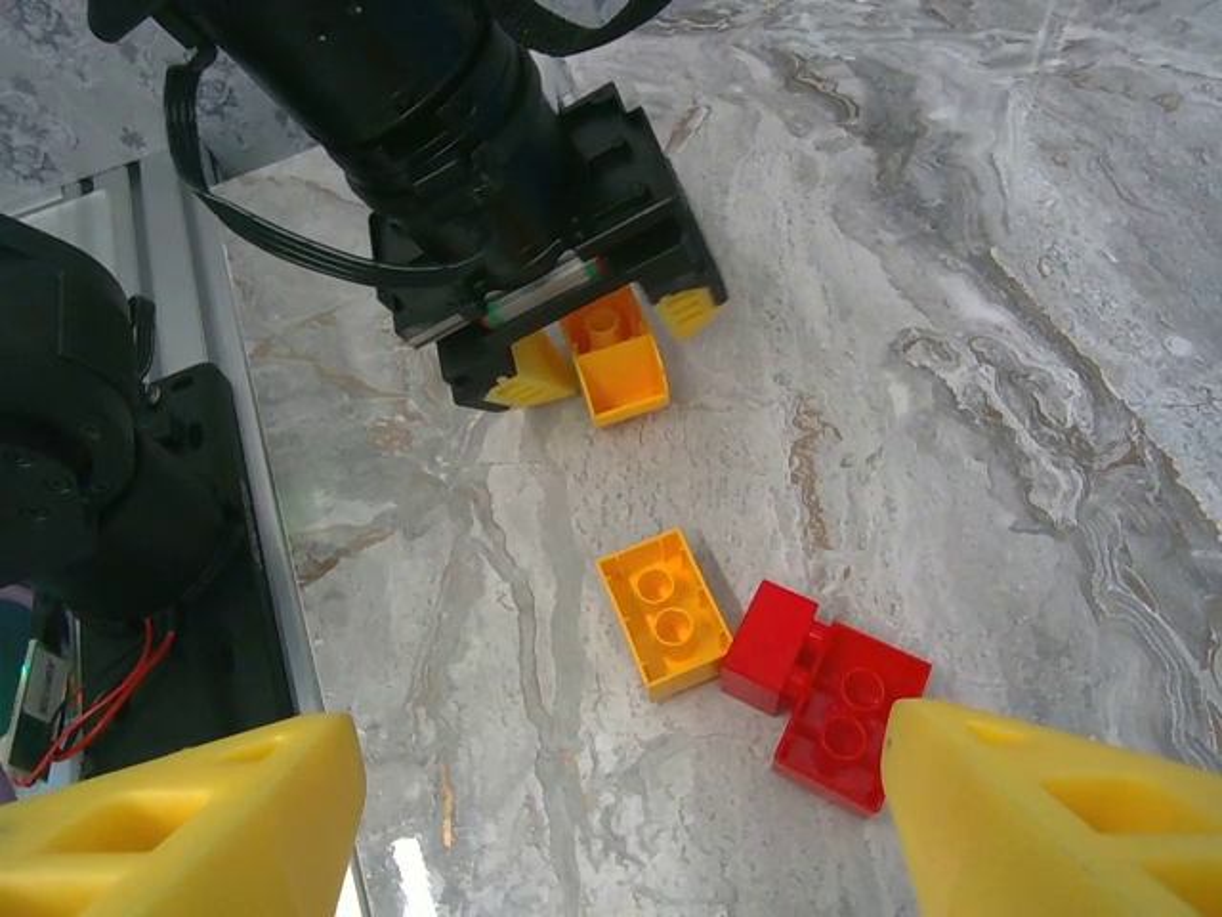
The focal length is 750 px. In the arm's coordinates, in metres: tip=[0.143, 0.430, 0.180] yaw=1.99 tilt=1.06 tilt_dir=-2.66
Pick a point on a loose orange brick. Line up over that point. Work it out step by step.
Loose orange brick: pixel (663, 608)
Going straight down, the gripper lands at: (686, 880)
Error right in the picture ≈ -0.001 m
Error up in the picture ≈ 0.079 m
Picture right, in the arm's axes = (cos(yaw), sin(yaw)) = (cos(1.99), sin(1.99)) = (-0.407, 0.913)
Picture up, in the arm's axes = (-sin(yaw), cos(yaw)) = (-0.913, -0.407)
Move = error right × picture right + error up × picture up = -0.001 × (-0.407, 0.913) + 0.079 × (-0.913, -0.407) = (-0.072, -0.033) m
Target = tip + move = (0.143, 0.430) + (-0.072, -0.033) = (0.071, 0.397) m
Distance to move = √((-0.072)² + (-0.033)²) = 0.079 m
Lined up before the move (within 0.02 m)? 0.079 ≥ 0.02, so no
